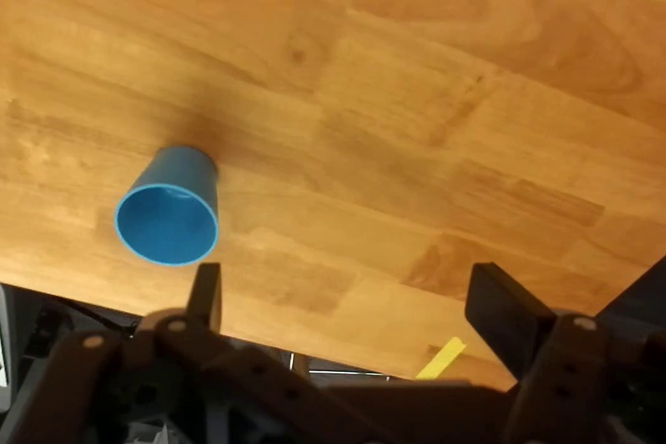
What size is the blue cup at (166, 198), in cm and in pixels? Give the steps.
Actual span ≈ 9.9 cm
Edges: (166, 147), (166, 265)
Apparent span = 265 − 147 = 118 px
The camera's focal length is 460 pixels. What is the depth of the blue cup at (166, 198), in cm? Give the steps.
Depth = focal length × actual span ÷ apparent span = 460 × 9.9 ÷ 118 = 38.6 cm
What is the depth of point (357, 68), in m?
0.354
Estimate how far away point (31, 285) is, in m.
0.506
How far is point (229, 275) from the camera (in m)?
0.490
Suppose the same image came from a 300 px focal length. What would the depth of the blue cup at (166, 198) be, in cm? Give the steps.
Depth = focal length × actual span ÷ apparent span = 300 × 9.9 ÷ 118 = 25.2 cm
